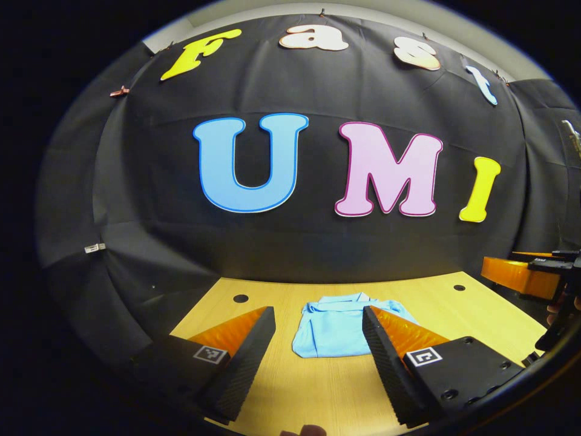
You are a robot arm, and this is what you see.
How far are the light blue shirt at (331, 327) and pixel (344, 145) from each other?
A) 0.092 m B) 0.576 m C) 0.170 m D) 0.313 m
B
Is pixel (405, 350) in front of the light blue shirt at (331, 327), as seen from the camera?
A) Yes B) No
A
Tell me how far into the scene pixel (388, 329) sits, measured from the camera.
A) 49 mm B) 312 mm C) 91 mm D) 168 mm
C
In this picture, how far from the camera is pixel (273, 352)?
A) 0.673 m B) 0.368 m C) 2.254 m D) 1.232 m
B
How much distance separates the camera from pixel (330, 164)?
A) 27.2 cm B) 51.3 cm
B
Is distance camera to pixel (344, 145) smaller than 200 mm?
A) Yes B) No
B
